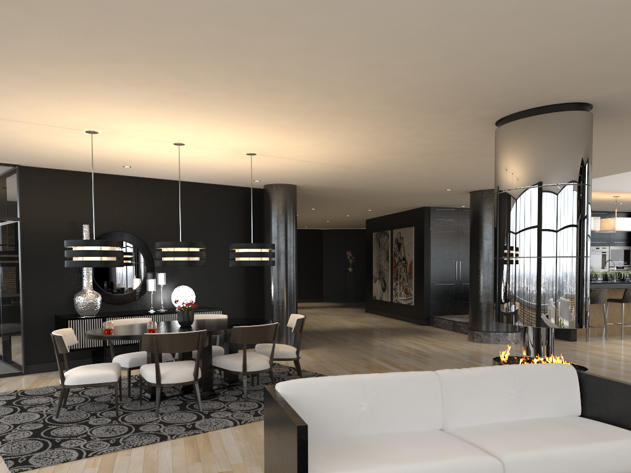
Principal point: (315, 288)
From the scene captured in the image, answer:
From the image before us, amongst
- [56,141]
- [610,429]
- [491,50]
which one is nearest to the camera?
[610,429]

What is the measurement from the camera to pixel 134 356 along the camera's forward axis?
5930 millimetres

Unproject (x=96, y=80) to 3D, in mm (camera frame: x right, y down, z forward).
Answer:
(-1539, -1463, 3821)

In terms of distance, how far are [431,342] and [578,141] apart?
5858 mm

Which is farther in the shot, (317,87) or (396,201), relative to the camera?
(396,201)

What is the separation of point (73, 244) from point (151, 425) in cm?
184

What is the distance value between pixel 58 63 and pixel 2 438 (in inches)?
118

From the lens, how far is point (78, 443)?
434cm

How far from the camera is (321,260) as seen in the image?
2035cm

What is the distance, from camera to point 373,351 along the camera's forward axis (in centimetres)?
892

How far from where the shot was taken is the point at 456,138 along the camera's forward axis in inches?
224

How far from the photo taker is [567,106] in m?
4.43

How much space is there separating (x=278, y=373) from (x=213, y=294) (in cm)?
235

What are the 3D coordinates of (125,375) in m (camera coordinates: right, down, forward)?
(-2.48, 1.13, 7.09)

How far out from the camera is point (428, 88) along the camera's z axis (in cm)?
405

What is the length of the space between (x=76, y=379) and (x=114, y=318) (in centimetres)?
231

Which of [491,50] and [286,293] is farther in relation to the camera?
[286,293]

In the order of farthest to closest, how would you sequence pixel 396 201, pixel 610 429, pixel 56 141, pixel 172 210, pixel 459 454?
pixel 396 201
pixel 172 210
pixel 56 141
pixel 610 429
pixel 459 454

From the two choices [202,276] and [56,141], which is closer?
[56,141]

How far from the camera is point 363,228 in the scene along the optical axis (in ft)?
66.5

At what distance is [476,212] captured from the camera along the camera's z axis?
977cm

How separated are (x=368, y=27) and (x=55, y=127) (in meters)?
3.46

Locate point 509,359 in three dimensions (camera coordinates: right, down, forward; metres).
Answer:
(1.85, 0.68, 5.19)
